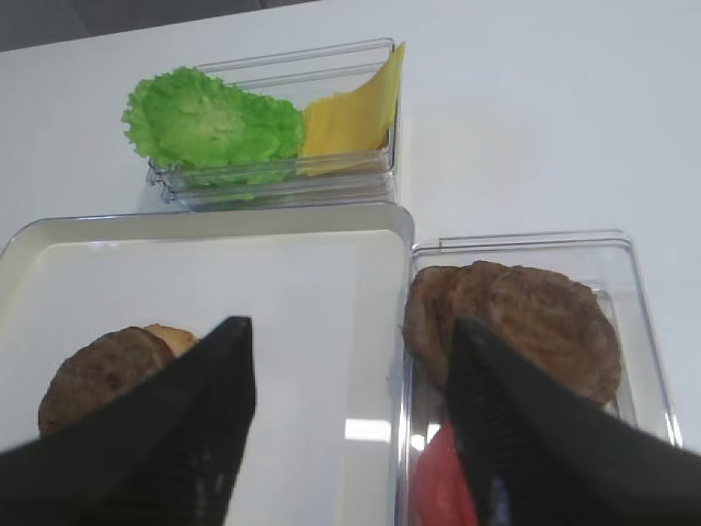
How far do the arm's fingertips sit from the ruffled green lettuce leaf at pixel <214, 123>? Use m. 0.386 m in a straight line.
How do I get my jaws over to the yellow cheese slices at pixel <356, 115>? Need all three directions. Use m. Head 0.005 m right, 0.005 m up and 0.351 m forward.
